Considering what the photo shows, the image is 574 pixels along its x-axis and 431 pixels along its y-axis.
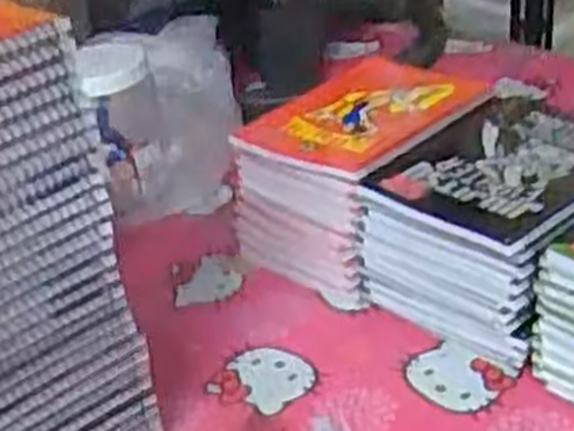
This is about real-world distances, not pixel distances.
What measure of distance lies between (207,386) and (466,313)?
0.21 meters

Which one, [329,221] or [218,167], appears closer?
[329,221]

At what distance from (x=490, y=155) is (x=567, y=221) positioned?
11.5cm

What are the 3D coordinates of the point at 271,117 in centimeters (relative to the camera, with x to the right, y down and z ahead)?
(-1.4, -8.7, 91.1)

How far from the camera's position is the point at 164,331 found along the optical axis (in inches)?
34.01

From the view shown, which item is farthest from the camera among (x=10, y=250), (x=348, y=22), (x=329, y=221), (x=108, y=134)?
(x=348, y=22)

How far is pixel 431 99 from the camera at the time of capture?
888mm

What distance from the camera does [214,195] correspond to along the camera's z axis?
1.01 m

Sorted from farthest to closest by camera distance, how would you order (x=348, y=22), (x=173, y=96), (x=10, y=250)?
(x=348, y=22) → (x=173, y=96) → (x=10, y=250)

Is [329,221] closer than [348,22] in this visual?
Yes

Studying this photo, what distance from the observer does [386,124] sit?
85.6 centimetres

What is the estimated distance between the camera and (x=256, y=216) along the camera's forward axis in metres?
0.91

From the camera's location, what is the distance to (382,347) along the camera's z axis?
0.78 meters

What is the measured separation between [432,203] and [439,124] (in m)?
0.13

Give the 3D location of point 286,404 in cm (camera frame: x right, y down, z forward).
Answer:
(0.0, 14.0, 73.4)

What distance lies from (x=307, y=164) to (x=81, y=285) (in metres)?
0.25

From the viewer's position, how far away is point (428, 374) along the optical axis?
0.74 meters

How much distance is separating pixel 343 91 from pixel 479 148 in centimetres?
19.6

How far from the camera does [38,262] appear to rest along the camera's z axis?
618 millimetres

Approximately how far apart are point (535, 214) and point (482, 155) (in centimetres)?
9.5

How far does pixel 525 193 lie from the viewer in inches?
28.62

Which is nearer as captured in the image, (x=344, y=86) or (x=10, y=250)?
(x=10, y=250)

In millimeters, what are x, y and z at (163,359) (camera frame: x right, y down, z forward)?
(-104, 122, 839)
